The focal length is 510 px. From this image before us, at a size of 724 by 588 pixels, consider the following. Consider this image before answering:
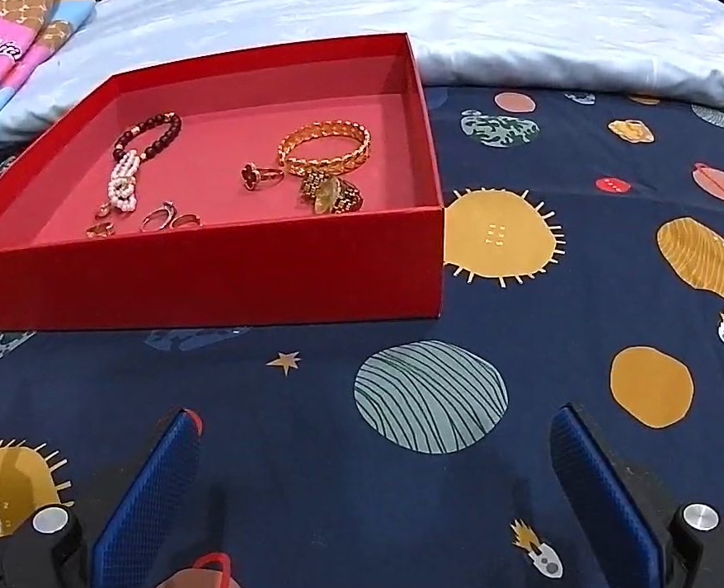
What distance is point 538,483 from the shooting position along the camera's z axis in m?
0.140

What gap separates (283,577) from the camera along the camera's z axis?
0.416 feet

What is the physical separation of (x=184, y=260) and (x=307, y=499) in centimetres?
9.1

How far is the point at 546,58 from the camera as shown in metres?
0.343

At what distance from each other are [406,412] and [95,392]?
0.392 feet

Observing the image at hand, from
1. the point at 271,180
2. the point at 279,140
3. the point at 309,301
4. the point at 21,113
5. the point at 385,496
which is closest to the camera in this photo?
the point at 385,496

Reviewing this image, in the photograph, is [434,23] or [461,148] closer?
[461,148]

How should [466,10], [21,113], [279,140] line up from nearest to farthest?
1. [279,140]
2. [21,113]
3. [466,10]

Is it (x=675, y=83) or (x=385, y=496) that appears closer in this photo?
(x=385, y=496)

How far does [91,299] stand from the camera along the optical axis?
0.189 m

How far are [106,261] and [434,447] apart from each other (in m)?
0.133

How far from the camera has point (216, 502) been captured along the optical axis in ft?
0.475

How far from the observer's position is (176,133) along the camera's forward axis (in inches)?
13.64

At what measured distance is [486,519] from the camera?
0.438 ft

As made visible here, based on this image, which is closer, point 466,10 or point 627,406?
point 627,406

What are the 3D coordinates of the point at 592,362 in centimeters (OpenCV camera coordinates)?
(8.3, 2.5, 17.0)

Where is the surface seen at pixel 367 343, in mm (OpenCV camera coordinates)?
(2, 18, 185)

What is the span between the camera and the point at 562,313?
0.621 ft

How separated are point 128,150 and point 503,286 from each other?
28.9 cm

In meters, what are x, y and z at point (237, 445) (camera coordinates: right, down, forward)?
(-0.041, 0.050, 0.159)

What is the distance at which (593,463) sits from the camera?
0.088m

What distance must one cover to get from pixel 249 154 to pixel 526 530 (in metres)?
0.266
